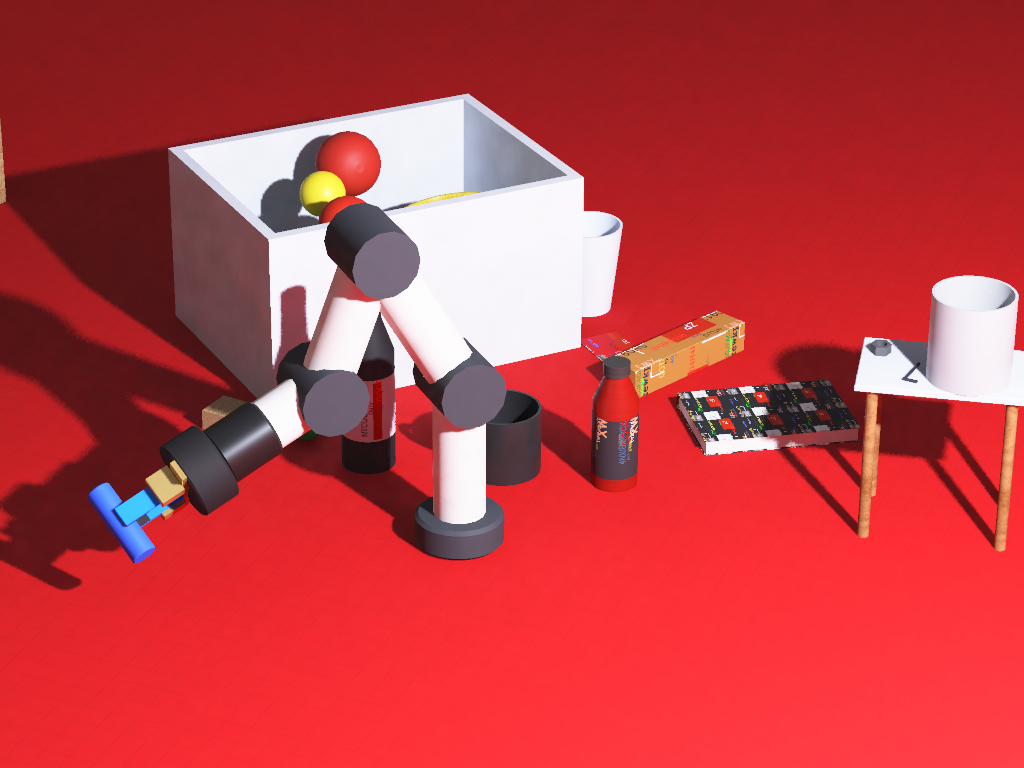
### Along the viewing direction, how far away is the mug at (x=971, y=335)? Answer in centimeters. Number only.
316

### Along the viewing direction, how far away is the box at (x=684, y=351)? Answer in centimeters. Number only.
362

### Along the viewing direction, how far away is the book at (x=767, y=417)? Answer in centimeters. Number only.
350

### Along the viewing direction, how far away is the spot at pixel (x=185, y=186)? Answer in centimeters. Number only.
365

### Along the viewing direction, how far away is the nut at (x=881, y=347)? Answer in centimeters. Number only.
327

### Along the viewing direction, how far away is the spot at pixel (x=662, y=387)? Answer in centimeters. Number only.
361

